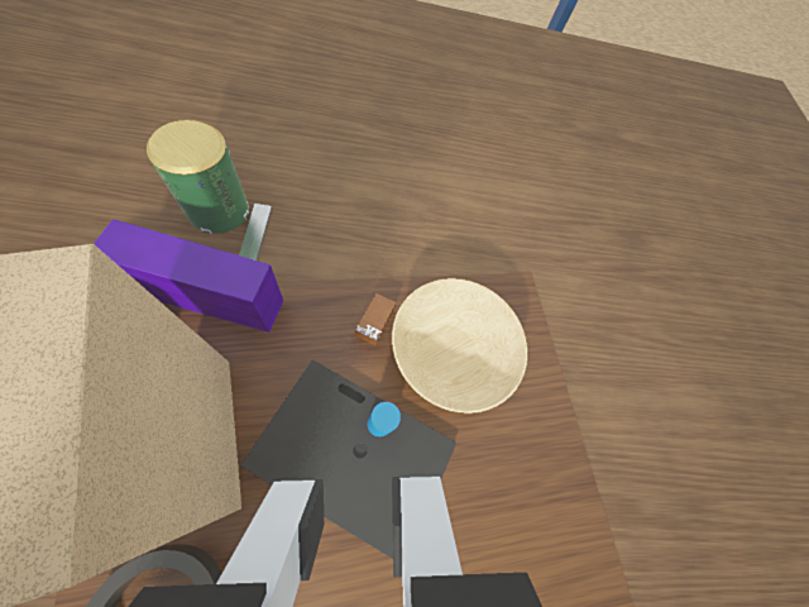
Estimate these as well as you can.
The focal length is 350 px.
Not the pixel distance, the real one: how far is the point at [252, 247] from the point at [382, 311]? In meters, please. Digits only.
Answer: 0.183
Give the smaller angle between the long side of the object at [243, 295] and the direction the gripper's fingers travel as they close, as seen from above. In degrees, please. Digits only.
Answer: 15
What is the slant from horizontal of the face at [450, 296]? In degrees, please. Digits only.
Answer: 50
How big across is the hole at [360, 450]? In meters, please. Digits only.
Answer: 0.015
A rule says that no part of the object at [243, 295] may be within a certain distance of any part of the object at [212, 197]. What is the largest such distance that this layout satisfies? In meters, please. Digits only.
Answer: 0.058
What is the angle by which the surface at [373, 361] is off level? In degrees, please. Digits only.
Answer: 0
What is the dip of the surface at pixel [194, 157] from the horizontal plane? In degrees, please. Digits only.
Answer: 0
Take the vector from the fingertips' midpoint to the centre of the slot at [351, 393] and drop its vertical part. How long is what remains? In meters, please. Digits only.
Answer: 0.077
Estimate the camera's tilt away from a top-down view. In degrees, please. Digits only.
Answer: 26
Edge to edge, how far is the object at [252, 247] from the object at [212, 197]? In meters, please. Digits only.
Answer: 0.006
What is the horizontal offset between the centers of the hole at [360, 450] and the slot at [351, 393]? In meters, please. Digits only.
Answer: 0.058
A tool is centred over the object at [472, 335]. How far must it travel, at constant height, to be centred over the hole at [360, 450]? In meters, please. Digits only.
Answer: 0.149
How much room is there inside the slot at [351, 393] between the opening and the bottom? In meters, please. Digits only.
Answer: 0.007
